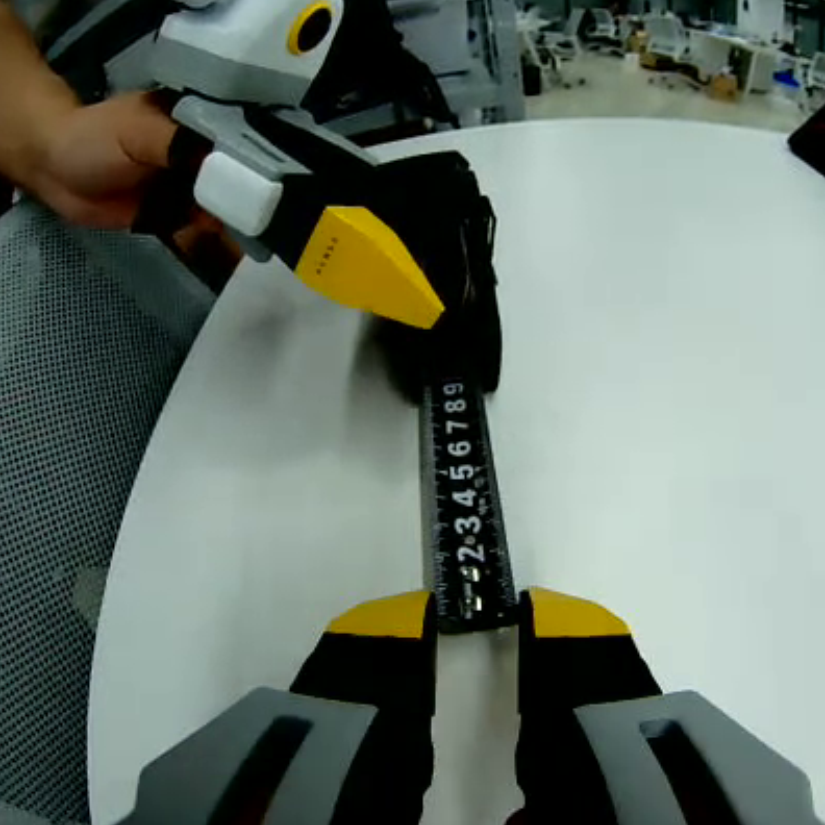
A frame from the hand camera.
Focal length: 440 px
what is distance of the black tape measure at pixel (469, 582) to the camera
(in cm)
Roughly 11.2 centimetres

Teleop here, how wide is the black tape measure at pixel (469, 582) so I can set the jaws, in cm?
Roughly 2.3 centimetres

